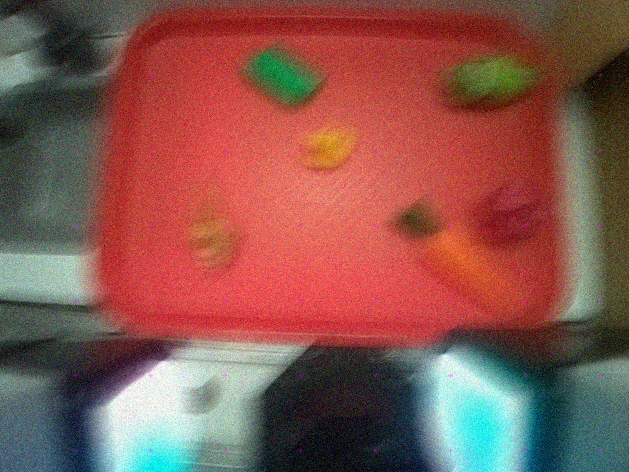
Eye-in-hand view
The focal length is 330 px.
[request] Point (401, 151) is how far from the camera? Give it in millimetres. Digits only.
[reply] 295
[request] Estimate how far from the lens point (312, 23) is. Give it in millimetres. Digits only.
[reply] 308
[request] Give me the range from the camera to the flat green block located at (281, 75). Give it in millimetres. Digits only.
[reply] 299
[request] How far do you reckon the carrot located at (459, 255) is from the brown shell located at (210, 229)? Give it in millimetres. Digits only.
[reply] 206
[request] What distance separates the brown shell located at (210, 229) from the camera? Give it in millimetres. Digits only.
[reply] 275
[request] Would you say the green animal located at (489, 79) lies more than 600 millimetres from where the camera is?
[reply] No.
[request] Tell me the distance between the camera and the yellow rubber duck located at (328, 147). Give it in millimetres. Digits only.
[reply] 284
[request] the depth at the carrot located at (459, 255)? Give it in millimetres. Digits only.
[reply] 257
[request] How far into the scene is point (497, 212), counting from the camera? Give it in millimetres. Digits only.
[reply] 249
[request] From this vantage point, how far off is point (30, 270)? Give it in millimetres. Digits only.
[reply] 316
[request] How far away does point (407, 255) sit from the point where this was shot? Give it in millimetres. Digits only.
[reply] 285
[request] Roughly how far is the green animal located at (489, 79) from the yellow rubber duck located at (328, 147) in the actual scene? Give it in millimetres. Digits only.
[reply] 154
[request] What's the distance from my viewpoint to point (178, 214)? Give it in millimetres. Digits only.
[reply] 300
